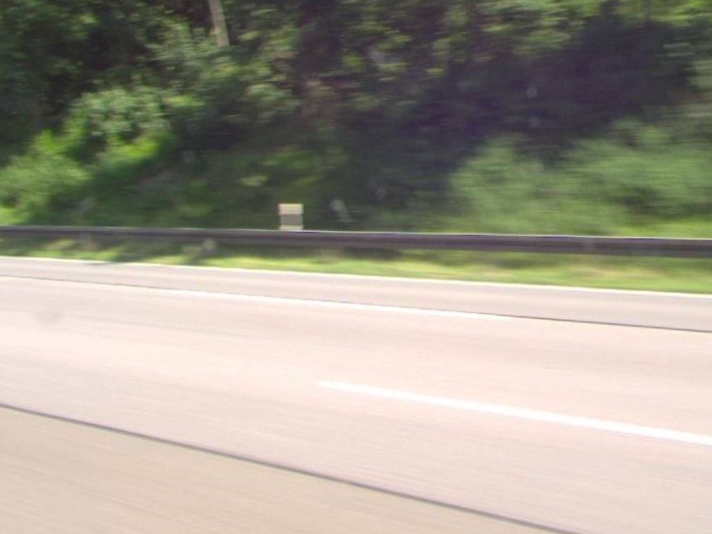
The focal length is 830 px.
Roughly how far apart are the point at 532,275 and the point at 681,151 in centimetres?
642

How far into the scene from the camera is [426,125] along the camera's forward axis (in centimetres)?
2385

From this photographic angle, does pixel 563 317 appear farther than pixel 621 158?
No

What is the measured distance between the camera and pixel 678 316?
999cm

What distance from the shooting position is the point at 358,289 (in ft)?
45.3

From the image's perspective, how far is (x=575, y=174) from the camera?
63.6ft

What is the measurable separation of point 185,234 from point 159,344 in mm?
12042

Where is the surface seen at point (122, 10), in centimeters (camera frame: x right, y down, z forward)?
(-1089, -1164, 4010)

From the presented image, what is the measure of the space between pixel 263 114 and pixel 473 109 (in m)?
10.6

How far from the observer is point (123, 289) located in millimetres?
14264

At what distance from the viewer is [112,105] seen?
32496mm

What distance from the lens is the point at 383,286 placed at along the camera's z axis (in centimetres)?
1419

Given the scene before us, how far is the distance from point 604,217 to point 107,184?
18796 mm

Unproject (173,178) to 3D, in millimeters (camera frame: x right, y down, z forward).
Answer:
(-6101, -2969, 29303)

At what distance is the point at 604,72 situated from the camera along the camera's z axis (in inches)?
820

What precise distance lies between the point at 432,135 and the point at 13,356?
1637 cm

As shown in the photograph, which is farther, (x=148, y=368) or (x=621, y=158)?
(x=621, y=158)

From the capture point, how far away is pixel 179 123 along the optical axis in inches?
1199

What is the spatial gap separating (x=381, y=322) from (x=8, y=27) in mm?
32169

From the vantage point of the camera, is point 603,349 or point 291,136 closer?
point 603,349

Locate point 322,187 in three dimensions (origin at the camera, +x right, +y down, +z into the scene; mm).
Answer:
(-845, -2123, 23070)

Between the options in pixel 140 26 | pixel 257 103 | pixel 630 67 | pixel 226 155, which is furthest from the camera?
pixel 140 26

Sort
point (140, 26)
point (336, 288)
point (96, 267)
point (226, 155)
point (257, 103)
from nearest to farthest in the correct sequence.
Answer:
point (336, 288) → point (96, 267) → point (226, 155) → point (257, 103) → point (140, 26)
